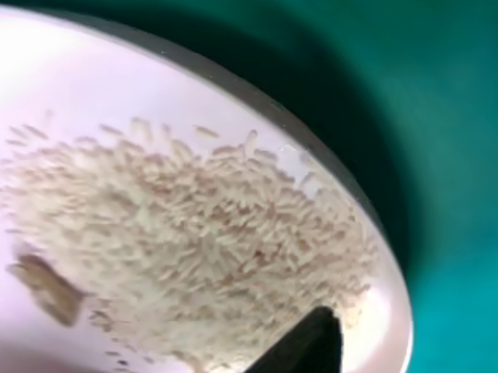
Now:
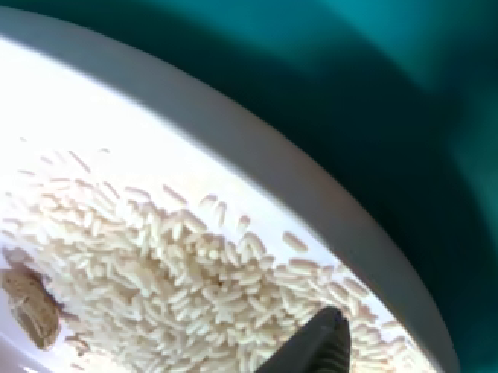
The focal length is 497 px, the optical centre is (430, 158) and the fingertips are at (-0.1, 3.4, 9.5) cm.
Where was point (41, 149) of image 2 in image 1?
[3, 133]
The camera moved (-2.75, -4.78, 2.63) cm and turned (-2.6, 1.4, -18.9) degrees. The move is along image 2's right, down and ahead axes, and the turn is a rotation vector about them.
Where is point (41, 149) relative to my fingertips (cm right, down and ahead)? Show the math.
In image 1: (3, 133)
Lens distortion: small
With the camera's turn undone = (3, 133) rotated by (2.6, -1.4, 18.9) degrees = (13, -34)
Shift in y = -34 - 149 = -183 px
Pixels from centre = -34 - 158 = -192 px
Depth = (focal length * move down - pixels from centre * move ahead) / shift = (497 * (-4.78) - (-192) * 2.63) / (-183) = (-2375.66 - (-504.96)) / (-183) = -1870.7 / (-183) = 10.2 cm
Right of the camera = (x - centre x) * depth / focal length = (41 - 430) * 10.2 / 497 = -8.0 cm
Down from the camera = (y - centre y) * depth / focal length = (149 - 158) * 10.2 / 497 = -0.2 cm
Offset = (right, down, depth) - fingertips = (-8.0, -0.2, 10.2) - (-0.1, 3.4, 9.5) = (-7.9, -3.6, 0.7) cm
Between the fingers? no
